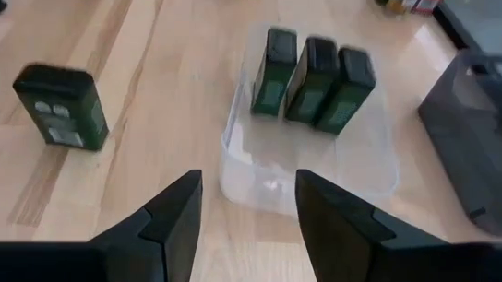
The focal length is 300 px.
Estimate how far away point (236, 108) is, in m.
0.357
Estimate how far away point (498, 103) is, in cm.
39.8
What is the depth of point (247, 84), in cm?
38.5
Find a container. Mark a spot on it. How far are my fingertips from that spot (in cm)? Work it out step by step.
Where the fingertips would meet: at (248, 179), depth ≈ 10.9 cm
Container: at (272, 146), depth ≈ 32.8 cm
Ahead = object depth − fingertip depth = 32.8 − 10.9 = 21.9 cm
Right of the fingertips ≈ 4.7 cm
Down from the fingertips ≈ 0.1 cm
Total distance = √(ahead² + right² + down²) = √(21.9² + 4.7² + 0.1²) = 22.4 cm
